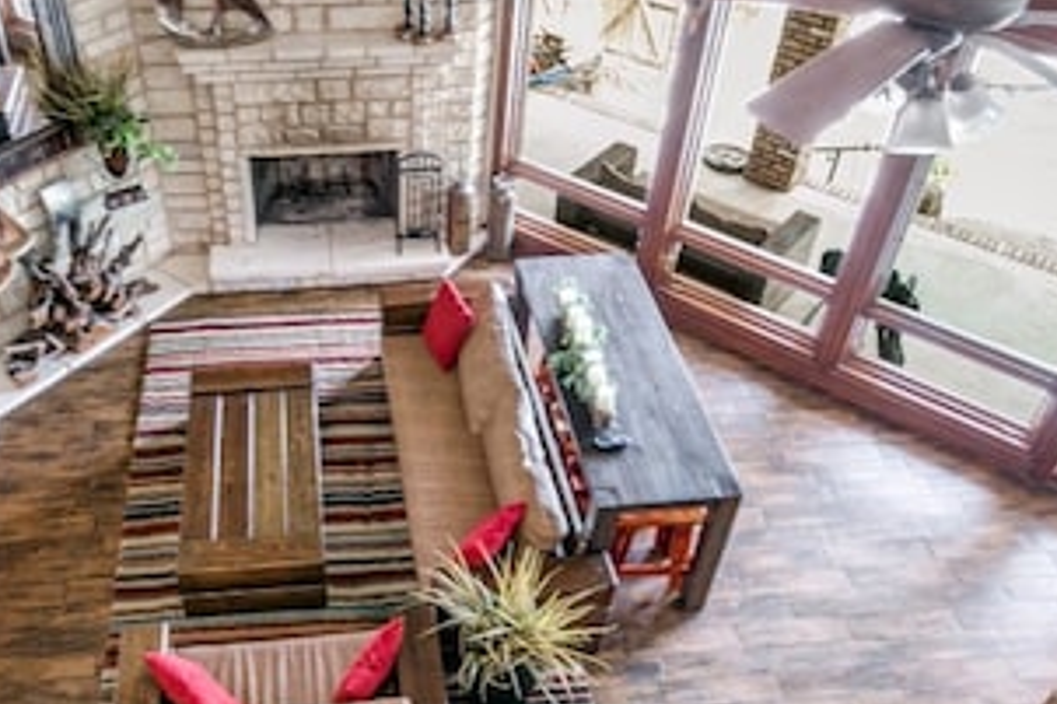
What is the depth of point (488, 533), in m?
3.971
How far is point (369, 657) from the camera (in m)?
3.534
